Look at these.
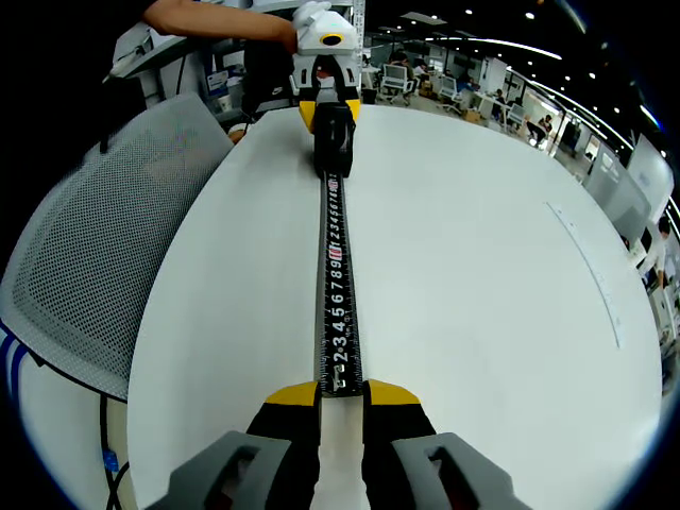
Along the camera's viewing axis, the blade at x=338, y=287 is 0.154 meters out.
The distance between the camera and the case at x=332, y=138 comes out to 0.218 meters.
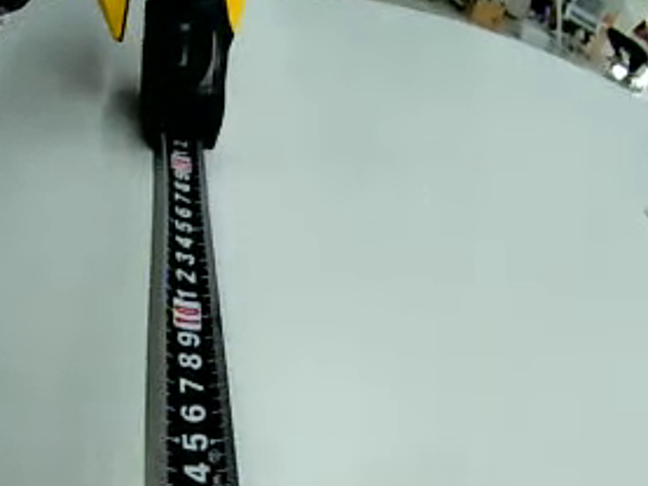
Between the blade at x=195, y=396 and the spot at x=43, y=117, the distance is 0.223 meters.
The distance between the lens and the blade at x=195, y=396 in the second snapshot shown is 0.146 meters.
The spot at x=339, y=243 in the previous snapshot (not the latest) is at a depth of 0.180 meters.
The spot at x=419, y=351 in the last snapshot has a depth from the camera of 0.197 meters.
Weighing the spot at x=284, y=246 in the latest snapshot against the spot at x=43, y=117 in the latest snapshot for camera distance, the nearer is the spot at x=284, y=246 in the latest snapshot.
